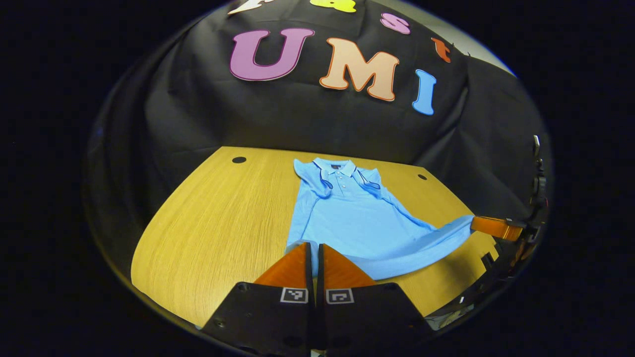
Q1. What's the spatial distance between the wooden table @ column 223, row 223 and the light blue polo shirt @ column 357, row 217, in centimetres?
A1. It's about 29.6 cm.

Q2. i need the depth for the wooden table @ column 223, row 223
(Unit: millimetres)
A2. That's 276 mm.

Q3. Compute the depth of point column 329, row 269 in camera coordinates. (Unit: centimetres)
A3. 9.8 cm from the camera.

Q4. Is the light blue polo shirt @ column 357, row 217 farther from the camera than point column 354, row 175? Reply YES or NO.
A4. NO

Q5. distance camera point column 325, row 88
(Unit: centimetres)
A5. Approximately 48.4 cm.

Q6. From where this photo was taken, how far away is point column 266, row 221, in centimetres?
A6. Depth: 30.6 cm.

